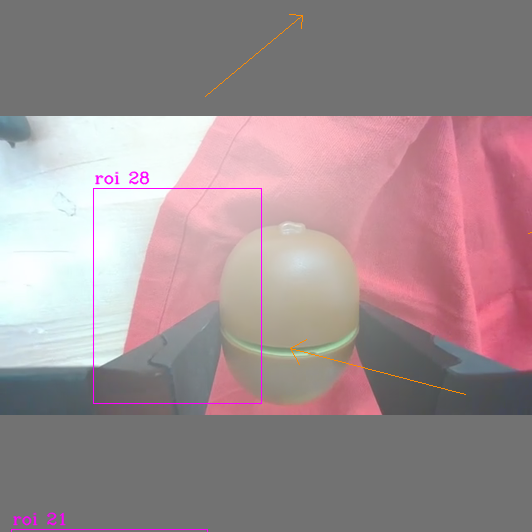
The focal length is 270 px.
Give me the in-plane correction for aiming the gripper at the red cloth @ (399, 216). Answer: right by 43 mm and up by 38 mm
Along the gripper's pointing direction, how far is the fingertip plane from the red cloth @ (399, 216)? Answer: about 13 mm
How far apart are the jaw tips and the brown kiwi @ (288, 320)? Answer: about 30 mm
